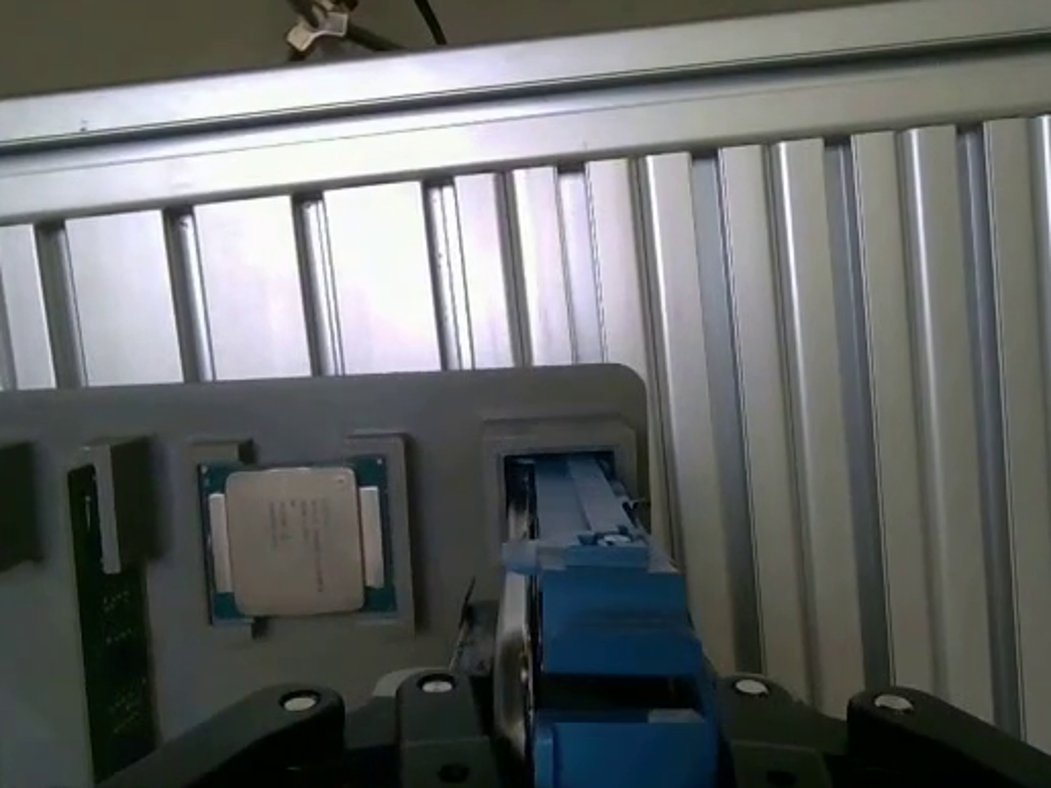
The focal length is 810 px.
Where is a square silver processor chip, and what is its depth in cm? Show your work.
Location: (290, 517)
Endpoints: (289, 467), (300, 616)
Apparent size = √((300 - 289)² + (616 - 467)²) = 149 px
Actual size ≈ 4.3 cm
Depth = focal length · actual size / apparent size = 810 · 4.3 / 149 = 23.4 cm
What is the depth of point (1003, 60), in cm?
25.6
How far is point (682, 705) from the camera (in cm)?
10.9
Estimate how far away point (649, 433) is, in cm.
25.3
